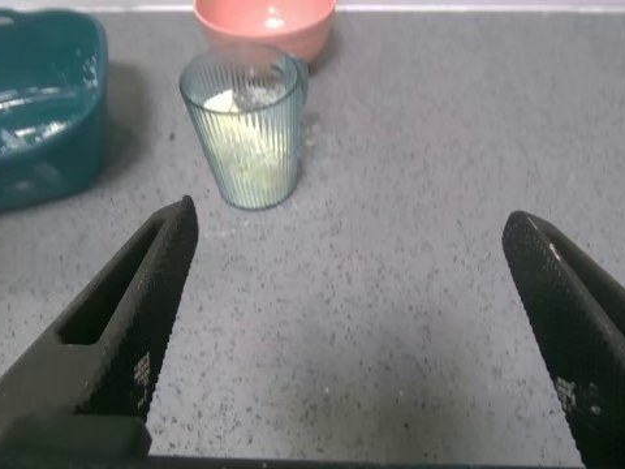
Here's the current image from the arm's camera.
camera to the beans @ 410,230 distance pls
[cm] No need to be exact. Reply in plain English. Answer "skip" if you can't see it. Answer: skip
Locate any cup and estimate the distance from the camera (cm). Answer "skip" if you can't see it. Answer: 244,128, 29 centimeters
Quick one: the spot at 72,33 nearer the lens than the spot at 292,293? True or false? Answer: False
